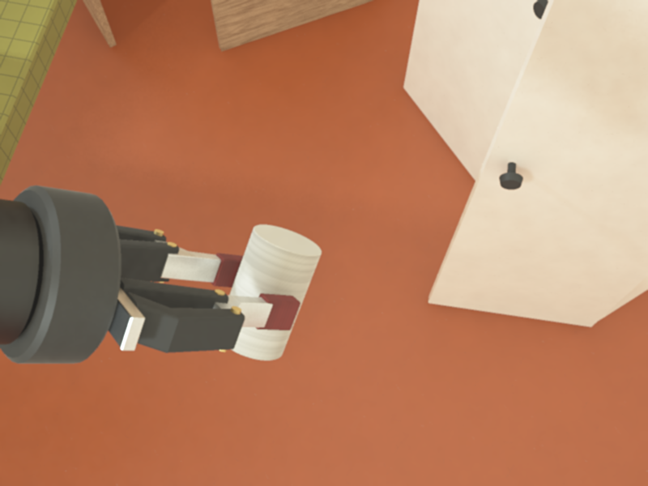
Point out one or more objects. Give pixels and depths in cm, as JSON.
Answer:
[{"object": "cylinder", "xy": [273, 274], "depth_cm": 36.4}]

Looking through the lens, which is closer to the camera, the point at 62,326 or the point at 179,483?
the point at 62,326

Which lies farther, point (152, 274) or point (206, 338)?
point (152, 274)

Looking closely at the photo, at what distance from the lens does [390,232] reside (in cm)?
143.3

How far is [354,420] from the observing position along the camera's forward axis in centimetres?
129.5

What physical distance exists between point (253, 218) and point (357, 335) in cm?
29.5

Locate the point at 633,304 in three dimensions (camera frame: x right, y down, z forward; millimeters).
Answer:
(553, 109, 1383)

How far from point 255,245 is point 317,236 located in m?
1.062

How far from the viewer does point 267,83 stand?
1.562 m

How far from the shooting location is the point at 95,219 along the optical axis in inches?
11.70

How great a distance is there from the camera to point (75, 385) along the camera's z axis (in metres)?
1.313

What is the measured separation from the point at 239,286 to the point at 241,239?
105.7 centimetres

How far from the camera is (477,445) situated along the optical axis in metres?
1.281

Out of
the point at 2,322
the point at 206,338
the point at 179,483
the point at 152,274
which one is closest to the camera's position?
the point at 2,322

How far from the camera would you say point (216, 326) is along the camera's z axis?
12.39 inches

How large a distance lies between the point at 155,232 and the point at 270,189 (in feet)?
3.583

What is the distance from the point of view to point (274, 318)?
1.178 feet

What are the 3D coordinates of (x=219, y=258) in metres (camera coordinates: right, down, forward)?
(-0.052, 0.008, 0.385)
